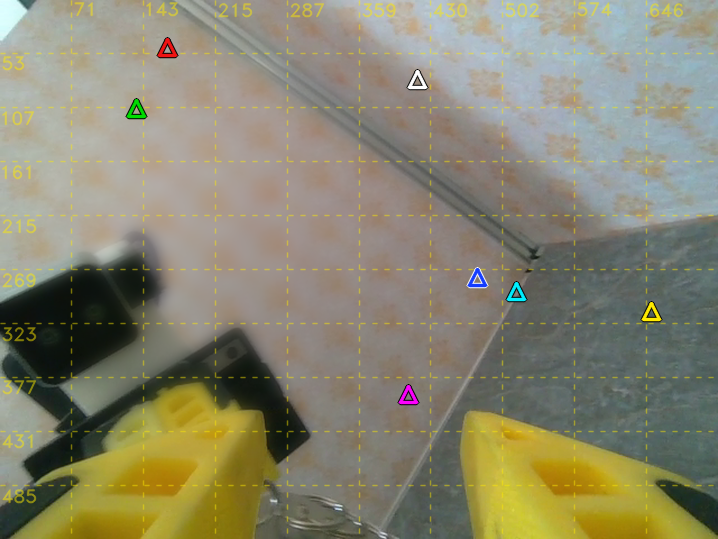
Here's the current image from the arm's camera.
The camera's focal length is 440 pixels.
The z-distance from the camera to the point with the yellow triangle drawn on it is 48.3 cm.
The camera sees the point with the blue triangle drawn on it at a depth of 84.1 cm.
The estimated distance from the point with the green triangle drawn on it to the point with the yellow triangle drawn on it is 80.4 cm.
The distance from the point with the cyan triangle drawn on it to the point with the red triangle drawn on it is 73.9 cm.
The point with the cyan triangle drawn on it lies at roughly 78.9 cm from the camera.
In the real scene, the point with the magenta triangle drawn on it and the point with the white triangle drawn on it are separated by 53.5 cm, point to point.
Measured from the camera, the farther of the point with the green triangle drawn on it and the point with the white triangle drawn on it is the point with the green triangle drawn on it.
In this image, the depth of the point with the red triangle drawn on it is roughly 73.8 cm.
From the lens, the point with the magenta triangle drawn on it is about 80.6 cm away.
